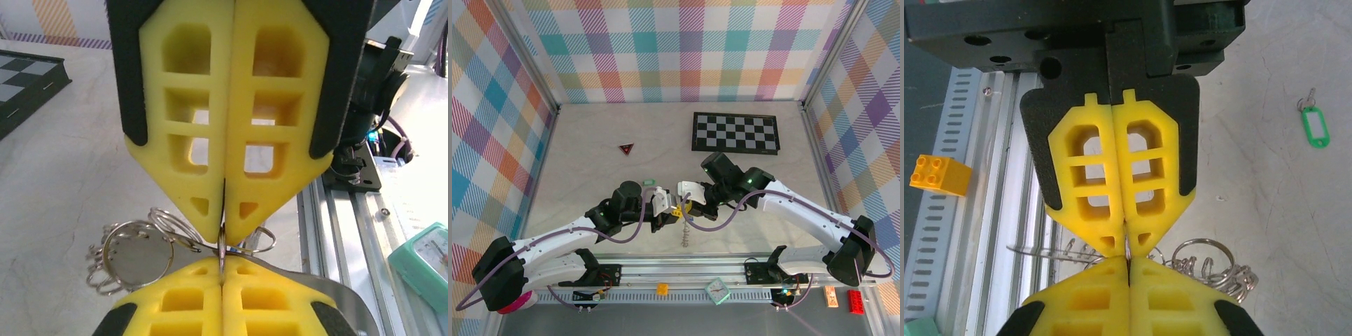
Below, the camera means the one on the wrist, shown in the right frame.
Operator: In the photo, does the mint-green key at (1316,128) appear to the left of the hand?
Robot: No.
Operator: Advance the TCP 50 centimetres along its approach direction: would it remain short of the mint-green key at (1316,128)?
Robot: No.
